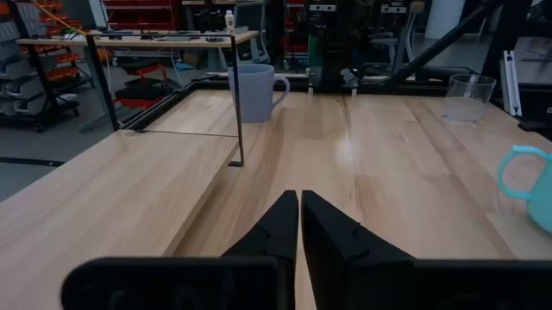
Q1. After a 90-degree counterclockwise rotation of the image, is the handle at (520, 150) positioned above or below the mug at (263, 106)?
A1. above

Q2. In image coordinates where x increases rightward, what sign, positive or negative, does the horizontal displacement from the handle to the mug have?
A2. negative

